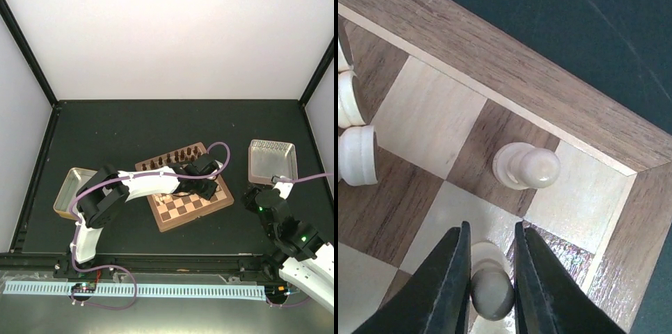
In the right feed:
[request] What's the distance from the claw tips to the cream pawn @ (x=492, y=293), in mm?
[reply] 14 mm.
